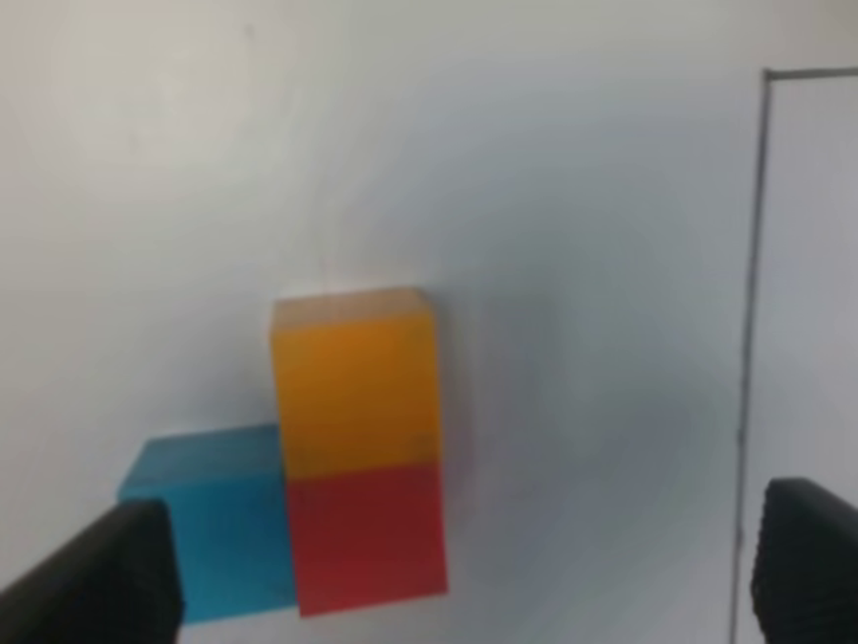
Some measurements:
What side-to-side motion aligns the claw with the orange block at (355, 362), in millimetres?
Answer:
18 mm to the left
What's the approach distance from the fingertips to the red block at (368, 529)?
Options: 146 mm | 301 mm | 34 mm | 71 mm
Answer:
71 mm
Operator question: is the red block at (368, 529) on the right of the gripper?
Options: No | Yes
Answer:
No
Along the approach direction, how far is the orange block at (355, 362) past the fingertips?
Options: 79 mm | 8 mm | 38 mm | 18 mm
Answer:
79 mm
